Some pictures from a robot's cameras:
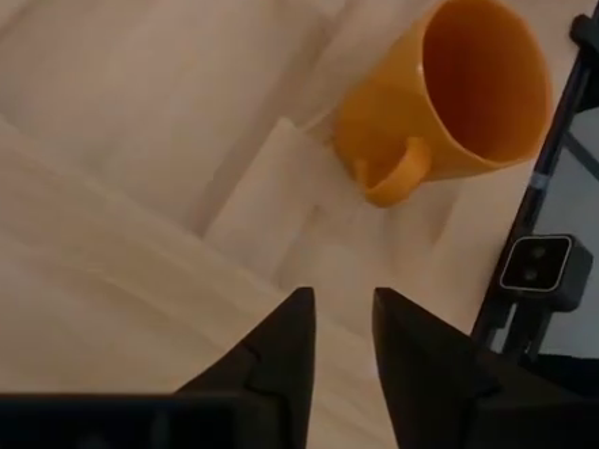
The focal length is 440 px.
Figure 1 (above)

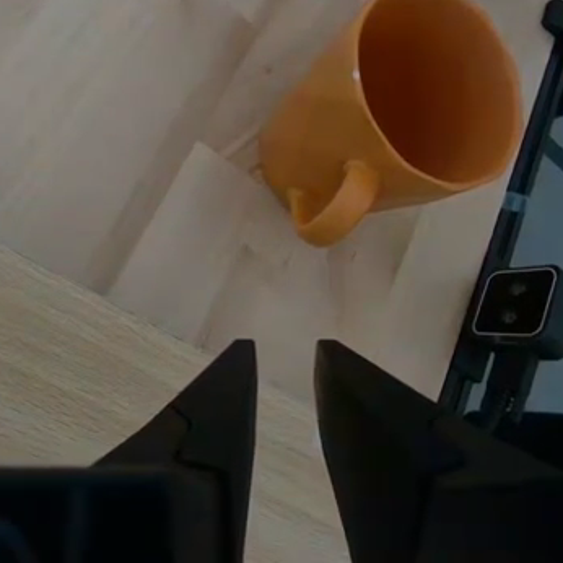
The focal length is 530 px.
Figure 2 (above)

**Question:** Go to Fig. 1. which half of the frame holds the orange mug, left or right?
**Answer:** right

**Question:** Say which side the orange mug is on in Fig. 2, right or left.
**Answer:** right

